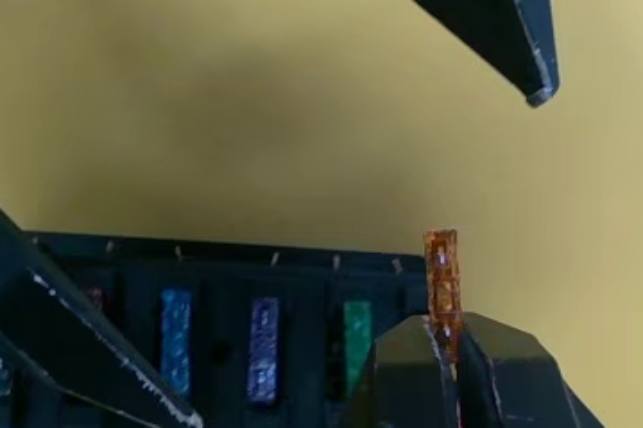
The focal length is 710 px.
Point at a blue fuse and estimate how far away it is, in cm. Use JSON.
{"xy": [264, 308], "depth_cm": 14.1}
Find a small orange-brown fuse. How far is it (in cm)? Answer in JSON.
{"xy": [443, 271], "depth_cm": 10.2}
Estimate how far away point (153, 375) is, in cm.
10.1
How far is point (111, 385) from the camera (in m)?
0.095
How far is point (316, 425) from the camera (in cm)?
14.1
